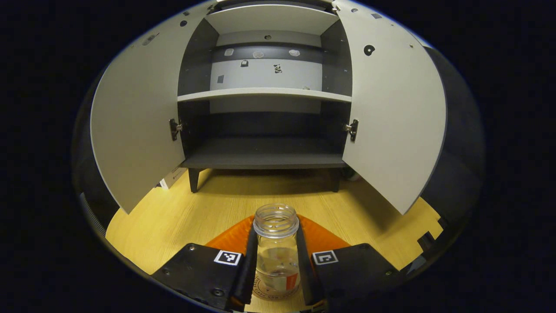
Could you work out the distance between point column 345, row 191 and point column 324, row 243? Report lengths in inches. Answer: 16.0
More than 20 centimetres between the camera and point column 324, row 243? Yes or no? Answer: No
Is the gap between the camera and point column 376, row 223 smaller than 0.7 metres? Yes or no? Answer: Yes
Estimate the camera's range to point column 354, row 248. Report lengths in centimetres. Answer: 6.1
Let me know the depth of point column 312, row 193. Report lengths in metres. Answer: 0.429
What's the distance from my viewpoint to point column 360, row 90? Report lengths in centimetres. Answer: 24.6
